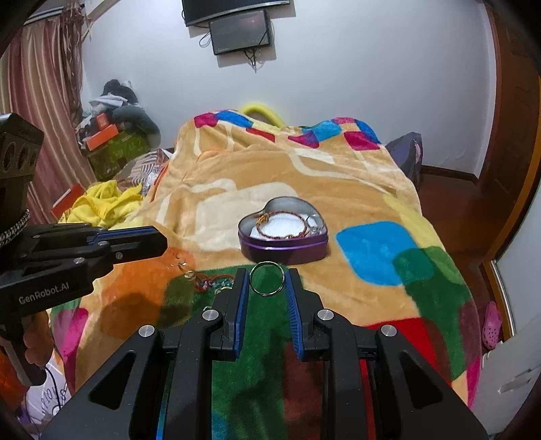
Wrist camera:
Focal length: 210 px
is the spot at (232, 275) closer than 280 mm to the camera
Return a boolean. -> True
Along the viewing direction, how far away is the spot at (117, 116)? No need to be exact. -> Approximately 1190 mm
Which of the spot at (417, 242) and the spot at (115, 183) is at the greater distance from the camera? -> The spot at (115, 183)
